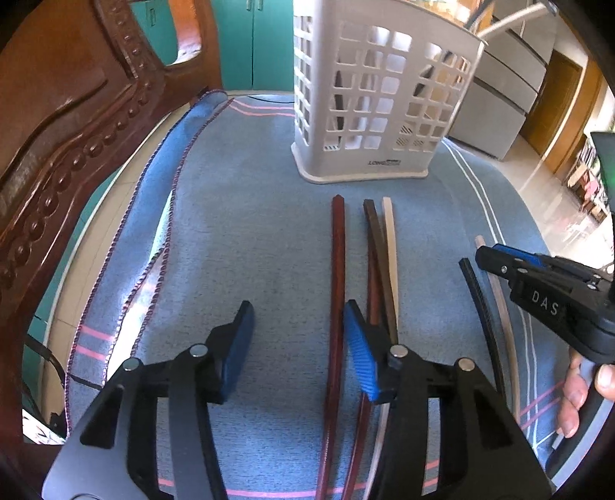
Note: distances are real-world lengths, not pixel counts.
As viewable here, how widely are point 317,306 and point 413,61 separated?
0.173m

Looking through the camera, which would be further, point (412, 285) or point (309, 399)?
point (412, 285)

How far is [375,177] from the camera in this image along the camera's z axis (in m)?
0.198

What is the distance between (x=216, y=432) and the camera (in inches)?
3.38

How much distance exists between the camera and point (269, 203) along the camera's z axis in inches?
6.75

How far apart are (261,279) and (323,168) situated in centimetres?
10.4

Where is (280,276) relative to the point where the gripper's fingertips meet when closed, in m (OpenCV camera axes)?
(-0.010, -0.018, 0.010)

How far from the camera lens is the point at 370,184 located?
195mm

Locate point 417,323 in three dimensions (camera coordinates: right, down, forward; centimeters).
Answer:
(7.4, 4.6, 12.7)

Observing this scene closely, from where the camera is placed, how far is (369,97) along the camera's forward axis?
0.132 meters

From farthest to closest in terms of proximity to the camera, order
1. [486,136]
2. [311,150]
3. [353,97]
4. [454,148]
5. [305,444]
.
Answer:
[486,136] → [454,148] → [311,150] → [353,97] → [305,444]

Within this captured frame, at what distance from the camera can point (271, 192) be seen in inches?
7.02

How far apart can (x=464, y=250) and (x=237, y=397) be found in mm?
193

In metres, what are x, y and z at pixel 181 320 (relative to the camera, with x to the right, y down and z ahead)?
(-0.065, 0.040, 0.116)

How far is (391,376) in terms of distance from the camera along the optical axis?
2.44 inches

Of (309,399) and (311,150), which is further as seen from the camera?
(311,150)

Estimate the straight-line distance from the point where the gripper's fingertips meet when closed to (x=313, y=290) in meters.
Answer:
0.015

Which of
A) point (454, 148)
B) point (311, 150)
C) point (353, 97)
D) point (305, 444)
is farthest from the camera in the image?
point (454, 148)

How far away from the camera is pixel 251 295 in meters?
0.131

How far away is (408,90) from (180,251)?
19.2 cm

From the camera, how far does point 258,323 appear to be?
0.403 ft

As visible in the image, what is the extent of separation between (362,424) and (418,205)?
172 mm

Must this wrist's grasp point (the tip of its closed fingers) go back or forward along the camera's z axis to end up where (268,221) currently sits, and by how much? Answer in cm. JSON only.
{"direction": "forward", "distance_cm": 3.1}

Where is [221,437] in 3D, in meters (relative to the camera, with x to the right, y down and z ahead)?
(-0.038, 0.093, 0.084)

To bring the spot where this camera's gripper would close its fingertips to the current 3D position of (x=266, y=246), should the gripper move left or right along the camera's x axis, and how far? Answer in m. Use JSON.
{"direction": "left", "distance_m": 0.020}

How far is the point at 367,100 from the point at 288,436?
207 mm

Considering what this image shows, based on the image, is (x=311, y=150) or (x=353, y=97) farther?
(x=311, y=150)
